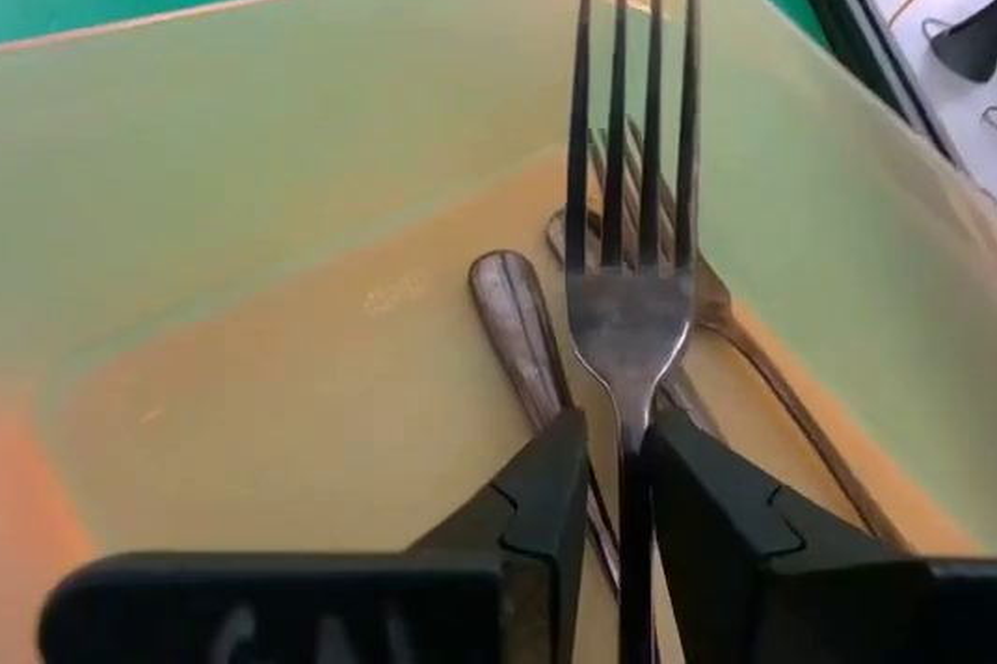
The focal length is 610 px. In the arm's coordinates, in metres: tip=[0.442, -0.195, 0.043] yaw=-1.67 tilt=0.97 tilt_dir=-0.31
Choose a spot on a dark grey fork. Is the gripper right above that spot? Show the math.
Dark grey fork: pixel (629, 274)
Going straight down, the gripper lands at: (616, 435)
Offset right in the picture ≈ -0.003 m
Offset up in the picture ≈ 0.023 m
Picture right, in the arm's axes = (cos(yaw), sin(yaw)) = (cos(-1.67), sin(-1.67)) = (-0.099, -0.995)
Picture up, in the arm's axes = (-sin(yaw), cos(yaw)) = (0.995, -0.099)
Move = offset right × picture right + offset up × picture up = -0.003 × (-0.099, -0.995) + 0.023 × (0.995, -0.099) = (0.023, 0.001) m
New position = tip + move = (0.442, -0.195) + (0.023, 0.001) = (0.465, -0.194) m
Length of the move = √(0.023² + 0.001²) = 0.023 m
Lined up (within 0.02 m)? 0.023 ≥ 0.02, so no
